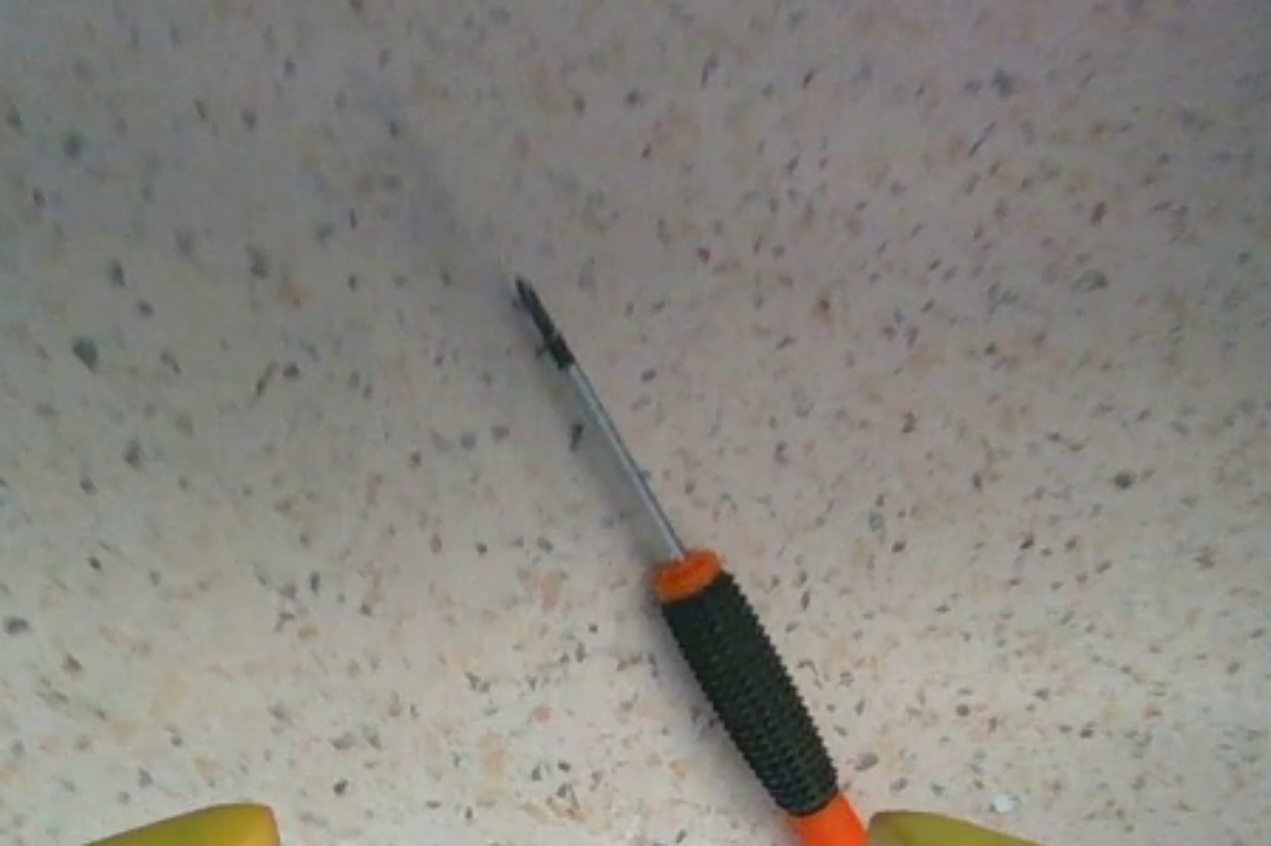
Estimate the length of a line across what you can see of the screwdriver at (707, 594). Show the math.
Actual span ≈ 1.2 cm
Endpoints: (667, 617), (734, 580)
Span in pixels = √((734 - 667)² + (617 - 580)²) = 77 px
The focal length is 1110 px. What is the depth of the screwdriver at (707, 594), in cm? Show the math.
Distance from the camera = focal length · actual span / span in pixels = 1110 · 1.2 / 77 = 17.3 cm
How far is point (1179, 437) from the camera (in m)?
0.202
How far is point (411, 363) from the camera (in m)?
0.167
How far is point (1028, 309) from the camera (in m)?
0.193
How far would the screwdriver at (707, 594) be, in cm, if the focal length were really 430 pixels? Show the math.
Distance from the camera = focal length · actual span / span in pixels = 430 · 1.2 / 77 = 6.7 cm
